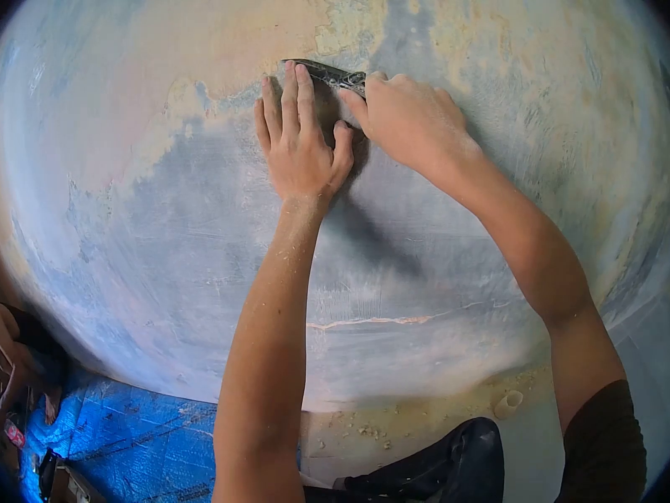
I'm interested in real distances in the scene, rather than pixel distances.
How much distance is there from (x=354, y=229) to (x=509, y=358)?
2.245 feet

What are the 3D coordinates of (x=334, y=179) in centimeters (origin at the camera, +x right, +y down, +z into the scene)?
(0.0, -8.2, 28.9)

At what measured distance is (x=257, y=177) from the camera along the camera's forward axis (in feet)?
1.042

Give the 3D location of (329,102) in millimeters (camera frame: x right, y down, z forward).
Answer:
(-6, -177, 270)

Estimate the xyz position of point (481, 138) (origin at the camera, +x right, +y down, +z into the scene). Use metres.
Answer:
(0.201, -0.154, 0.288)

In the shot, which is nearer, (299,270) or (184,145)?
(299,270)

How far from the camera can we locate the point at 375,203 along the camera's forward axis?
1.119 feet

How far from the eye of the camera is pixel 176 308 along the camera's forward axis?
17.55 inches

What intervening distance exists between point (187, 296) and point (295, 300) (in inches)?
12.38

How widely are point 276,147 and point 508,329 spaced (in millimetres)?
646

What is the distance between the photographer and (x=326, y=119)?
28.0 centimetres

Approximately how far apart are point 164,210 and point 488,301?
2.031 ft

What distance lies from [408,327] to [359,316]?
4.29 inches

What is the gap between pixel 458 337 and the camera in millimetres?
511

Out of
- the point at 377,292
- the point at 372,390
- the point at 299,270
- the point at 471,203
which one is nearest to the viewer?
the point at 471,203

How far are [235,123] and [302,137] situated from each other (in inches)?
3.88

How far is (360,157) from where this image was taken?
0.307 metres

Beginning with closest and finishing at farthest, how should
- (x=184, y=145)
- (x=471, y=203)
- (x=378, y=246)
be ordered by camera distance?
(x=471, y=203) < (x=184, y=145) < (x=378, y=246)

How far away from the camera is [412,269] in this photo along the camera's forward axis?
403 millimetres

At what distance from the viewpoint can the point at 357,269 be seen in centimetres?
40.1

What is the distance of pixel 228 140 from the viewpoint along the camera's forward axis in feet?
0.944

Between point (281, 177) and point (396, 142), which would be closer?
point (396, 142)

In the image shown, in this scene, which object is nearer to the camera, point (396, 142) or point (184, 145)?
point (396, 142)
